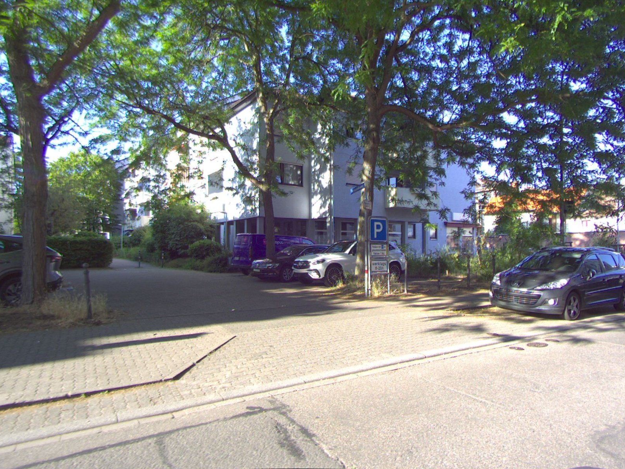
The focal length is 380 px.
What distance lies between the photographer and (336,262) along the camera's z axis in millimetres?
13355

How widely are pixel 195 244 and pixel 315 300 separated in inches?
601

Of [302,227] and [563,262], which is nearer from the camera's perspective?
[563,262]

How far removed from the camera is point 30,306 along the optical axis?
718 cm

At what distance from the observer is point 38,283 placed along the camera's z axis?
24.6 feet

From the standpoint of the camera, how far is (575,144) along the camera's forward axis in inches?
420

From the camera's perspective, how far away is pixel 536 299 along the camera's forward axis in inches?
327

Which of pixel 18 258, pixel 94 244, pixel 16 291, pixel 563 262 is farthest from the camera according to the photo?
pixel 94 244

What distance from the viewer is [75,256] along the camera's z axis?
21.4m

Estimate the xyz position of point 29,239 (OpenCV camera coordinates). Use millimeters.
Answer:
(-5546, 97, 7353)

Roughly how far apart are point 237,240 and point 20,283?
1139cm

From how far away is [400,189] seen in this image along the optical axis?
24413 mm

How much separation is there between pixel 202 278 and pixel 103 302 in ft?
20.2

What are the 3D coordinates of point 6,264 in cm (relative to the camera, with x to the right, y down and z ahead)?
(-655, 60, 801)

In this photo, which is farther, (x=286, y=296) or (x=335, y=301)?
(x=286, y=296)

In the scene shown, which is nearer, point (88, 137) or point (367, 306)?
point (367, 306)

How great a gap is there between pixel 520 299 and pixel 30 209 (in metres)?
10.3

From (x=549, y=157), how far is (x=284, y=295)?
9364 mm

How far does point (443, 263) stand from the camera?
1712cm

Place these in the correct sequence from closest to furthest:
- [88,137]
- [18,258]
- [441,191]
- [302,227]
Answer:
[18,258], [88,137], [302,227], [441,191]

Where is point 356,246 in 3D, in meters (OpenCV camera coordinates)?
(1.42, 0.39, 12.44)

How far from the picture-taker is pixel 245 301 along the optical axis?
937 cm

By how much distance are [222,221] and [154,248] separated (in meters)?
7.20
